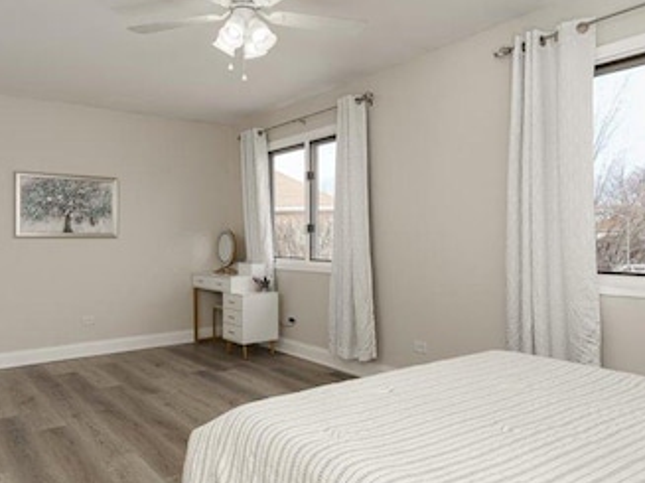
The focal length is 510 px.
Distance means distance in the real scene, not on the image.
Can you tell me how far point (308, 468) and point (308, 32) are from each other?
2.90m

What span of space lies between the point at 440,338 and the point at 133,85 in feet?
11.0

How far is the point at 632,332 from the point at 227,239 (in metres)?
4.26

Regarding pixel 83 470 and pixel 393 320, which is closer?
pixel 83 470

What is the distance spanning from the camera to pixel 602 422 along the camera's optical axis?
1569 millimetres

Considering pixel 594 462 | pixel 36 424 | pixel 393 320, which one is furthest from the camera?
pixel 393 320

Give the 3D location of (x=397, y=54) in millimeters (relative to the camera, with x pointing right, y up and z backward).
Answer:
(566, 1396, -3839)

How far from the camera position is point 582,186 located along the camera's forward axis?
2766 millimetres

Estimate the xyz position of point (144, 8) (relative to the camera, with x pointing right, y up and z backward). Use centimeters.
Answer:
(-103, 136, -304)

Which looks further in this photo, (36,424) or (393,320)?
(393,320)

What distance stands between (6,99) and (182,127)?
167 centimetres

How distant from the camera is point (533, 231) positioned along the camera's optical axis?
296 centimetres

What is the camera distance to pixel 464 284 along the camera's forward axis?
11.6 feet

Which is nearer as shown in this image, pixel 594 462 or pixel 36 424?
pixel 594 462

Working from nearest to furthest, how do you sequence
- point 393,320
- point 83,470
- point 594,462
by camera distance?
point 594,462, point 83,470, point 393,320

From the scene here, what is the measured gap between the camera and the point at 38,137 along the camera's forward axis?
492 cm

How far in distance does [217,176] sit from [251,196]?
0.74 meters

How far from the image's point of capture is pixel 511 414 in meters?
1.65

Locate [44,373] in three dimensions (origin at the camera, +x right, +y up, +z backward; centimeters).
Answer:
(-241, -115, -448)

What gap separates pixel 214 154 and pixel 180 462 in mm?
3982

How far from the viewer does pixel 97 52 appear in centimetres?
373

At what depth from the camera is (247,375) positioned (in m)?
4.42

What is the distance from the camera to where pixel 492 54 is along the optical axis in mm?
3332
